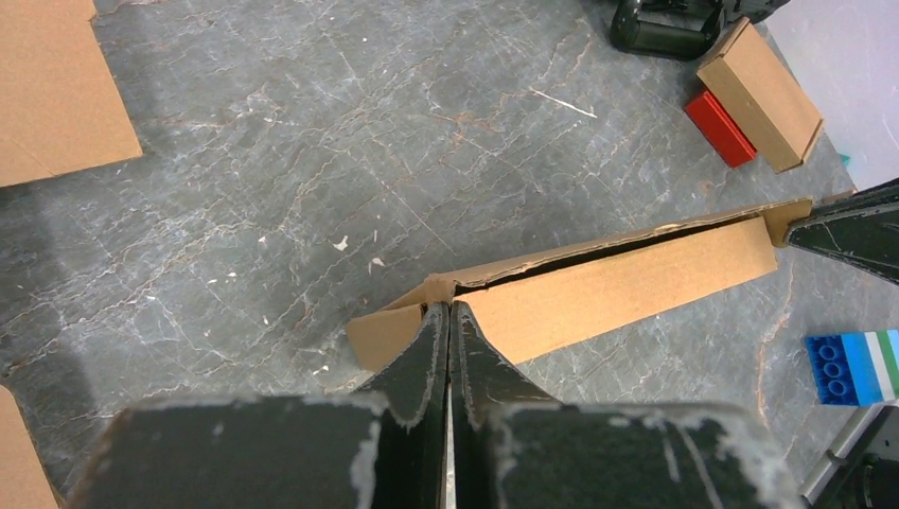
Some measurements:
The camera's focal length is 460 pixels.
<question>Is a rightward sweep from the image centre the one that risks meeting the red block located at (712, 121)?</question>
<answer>yes</answer>
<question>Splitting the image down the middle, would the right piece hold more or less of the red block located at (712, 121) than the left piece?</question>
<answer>more</answer>
